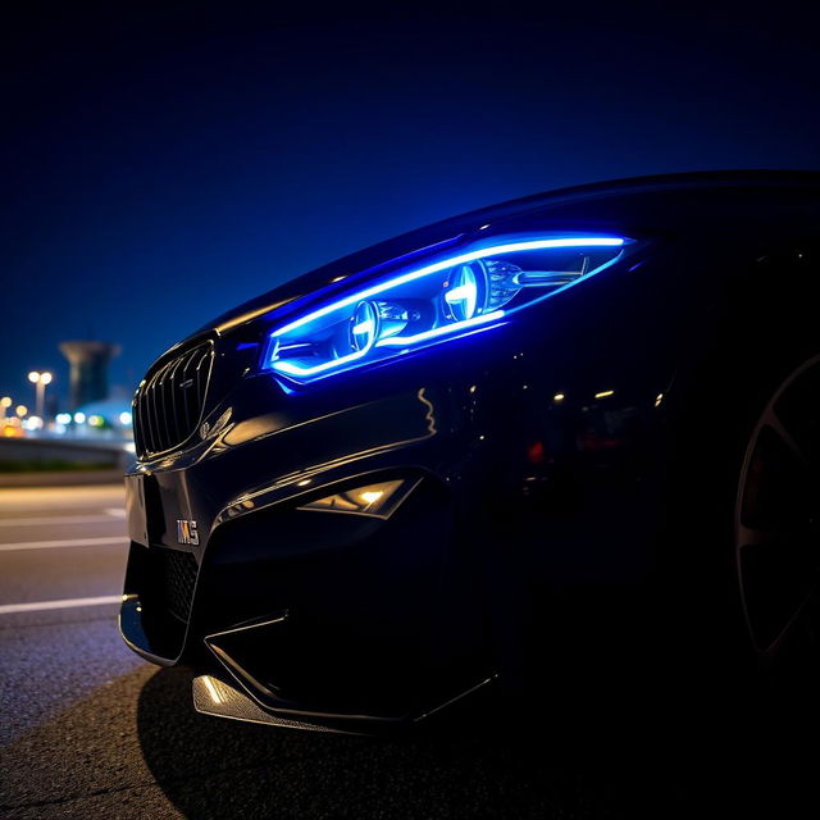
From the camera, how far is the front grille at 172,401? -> 2.36 metres.
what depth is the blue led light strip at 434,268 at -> 2.08 metres.
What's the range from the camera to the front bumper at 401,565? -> 1.85 metres.
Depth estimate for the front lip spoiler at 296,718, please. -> 1.91 metres.
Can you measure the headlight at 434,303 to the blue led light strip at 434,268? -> 0.06 metres.
